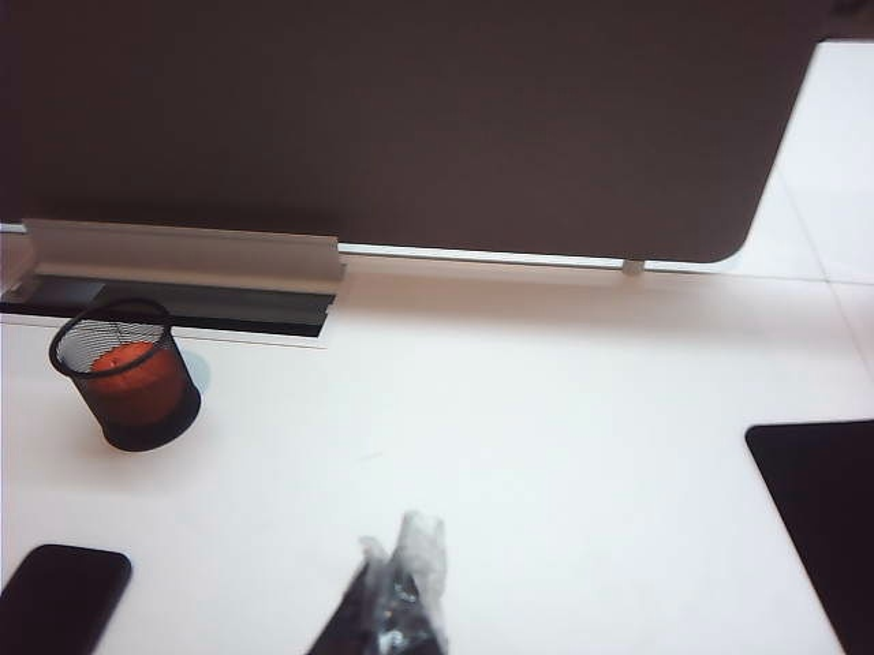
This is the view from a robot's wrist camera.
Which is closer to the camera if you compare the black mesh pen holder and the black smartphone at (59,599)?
the black smartphone
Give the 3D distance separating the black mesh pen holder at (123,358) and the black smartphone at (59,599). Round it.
0.18 m
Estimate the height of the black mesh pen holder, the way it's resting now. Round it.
0.10 m
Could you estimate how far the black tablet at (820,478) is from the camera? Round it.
0.48 m
